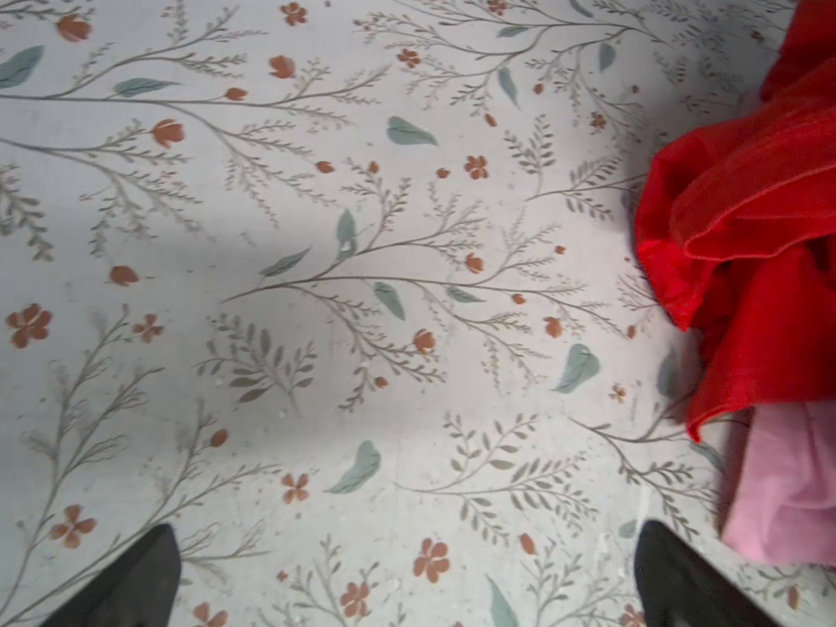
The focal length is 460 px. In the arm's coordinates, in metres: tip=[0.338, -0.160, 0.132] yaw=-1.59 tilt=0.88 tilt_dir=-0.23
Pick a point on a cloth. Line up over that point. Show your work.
Cloth: at (794, 205)
Going straight down, the gripper lands at: (333, 519)
Gap right in the image ≈ 0.189 m
Gap up in the image ≈ 0.121 m
Image right, in the arm's axes = (cos(yaw), sin(yaw)) = (cos(-1.59), sin(-1.59)) = (-0.019, -1.000)
Image up, in the arm's axes = (-sin(yaw), cos(yaw)) = (1.000, -0.019)
Move = gap right × image right + gap up × image up = 0.189 × (-0.019, -1.000) + 0.121 × (1.000, -0.019) = (0.117, -0.191) m
Goal = tip + move = (0.338, -0.160) + (0.117, -0.191) = (0.455, -0.351) m
Distance to move = √(0.117² + (-0.191)²) = 0.224 m
Lined up before moving (within 0.02 m)? 0.224 ≥ 0.02, so no
